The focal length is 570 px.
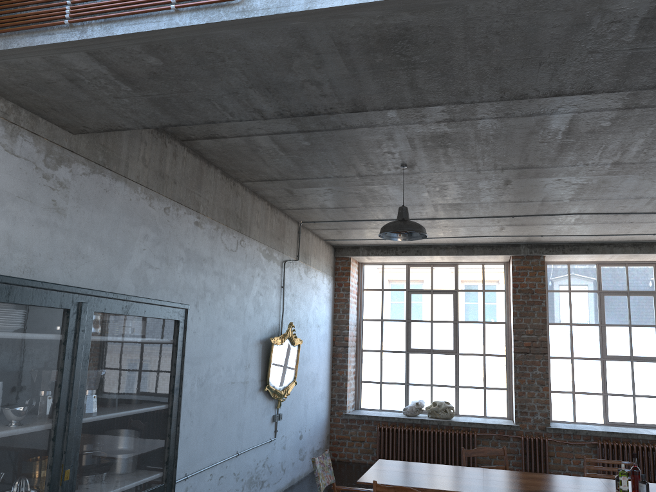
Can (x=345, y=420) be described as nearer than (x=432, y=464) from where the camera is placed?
No

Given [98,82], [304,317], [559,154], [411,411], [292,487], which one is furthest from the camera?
[411,411]

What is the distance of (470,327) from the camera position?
1081 cm

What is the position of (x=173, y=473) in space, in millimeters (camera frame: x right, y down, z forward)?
(-1118, 1646, 4132)

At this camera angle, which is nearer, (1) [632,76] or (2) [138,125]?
(1) [632,76]

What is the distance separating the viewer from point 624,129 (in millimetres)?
4788

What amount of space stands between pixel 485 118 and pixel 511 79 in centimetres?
173

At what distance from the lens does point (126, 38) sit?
271 cm

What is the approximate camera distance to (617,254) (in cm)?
955

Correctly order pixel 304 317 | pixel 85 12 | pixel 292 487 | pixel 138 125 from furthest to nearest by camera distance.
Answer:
pixel 304 317 > pixel 292 487 > pixel 138 125 > pixel 85 12

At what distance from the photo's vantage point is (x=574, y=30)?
2514 mm

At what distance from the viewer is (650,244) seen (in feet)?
31.0

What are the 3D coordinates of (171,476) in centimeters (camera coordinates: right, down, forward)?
(-113, 166, 411)

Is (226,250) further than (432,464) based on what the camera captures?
Yes

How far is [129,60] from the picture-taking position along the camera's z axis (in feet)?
9.61

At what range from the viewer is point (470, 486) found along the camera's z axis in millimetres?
4820

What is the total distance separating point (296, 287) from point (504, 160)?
13.2ft

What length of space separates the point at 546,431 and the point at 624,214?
3911mm

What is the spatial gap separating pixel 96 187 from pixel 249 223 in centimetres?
284

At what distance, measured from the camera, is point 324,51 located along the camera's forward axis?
2.76m

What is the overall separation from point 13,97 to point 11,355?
161 centimetres

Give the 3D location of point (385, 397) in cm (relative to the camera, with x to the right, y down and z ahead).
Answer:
(110, 291, 1101)

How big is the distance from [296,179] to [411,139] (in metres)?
1.81
